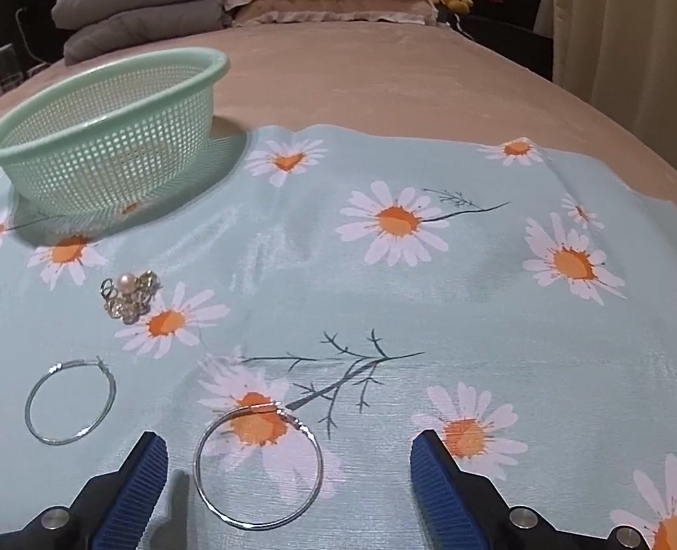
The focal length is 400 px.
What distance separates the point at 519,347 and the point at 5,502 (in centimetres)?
21.8

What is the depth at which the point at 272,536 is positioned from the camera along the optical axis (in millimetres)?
102

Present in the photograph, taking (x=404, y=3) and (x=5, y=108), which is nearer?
(x=5, y=108)

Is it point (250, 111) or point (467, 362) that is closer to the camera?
point (467, 362)

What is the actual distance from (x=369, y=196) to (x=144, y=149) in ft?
0.463

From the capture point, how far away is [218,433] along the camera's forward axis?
0.425ft

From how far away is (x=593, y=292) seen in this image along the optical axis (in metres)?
0.182

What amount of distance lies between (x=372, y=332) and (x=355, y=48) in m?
0.660

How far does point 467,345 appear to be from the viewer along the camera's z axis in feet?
0.522

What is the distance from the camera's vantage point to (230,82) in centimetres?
47.2

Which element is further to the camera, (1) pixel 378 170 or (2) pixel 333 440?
(1) pixel 378 170

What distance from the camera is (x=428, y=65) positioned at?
1.834 ft

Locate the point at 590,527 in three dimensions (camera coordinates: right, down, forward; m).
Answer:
(0.090, 0.079, 0.096)

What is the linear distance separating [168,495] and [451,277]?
0.154 metres

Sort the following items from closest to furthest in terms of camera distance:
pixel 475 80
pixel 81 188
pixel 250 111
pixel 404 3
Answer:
1. pixel 81 188
2. pixel 250 111
3. pixel 475 80
4. pixel 404 3

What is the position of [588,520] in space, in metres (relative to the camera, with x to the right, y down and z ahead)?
(0.089, 0.077, 0.098)

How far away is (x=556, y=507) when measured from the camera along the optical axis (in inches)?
4.08

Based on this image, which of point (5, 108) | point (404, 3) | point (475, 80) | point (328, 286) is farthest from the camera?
point (404, 3)

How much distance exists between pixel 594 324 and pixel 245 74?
511 mm

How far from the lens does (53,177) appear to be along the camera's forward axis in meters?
0.201

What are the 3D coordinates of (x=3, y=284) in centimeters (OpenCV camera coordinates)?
(-20.9, -0.3, 19.0)

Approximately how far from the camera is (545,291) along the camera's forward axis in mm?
184

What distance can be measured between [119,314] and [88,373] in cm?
3.7
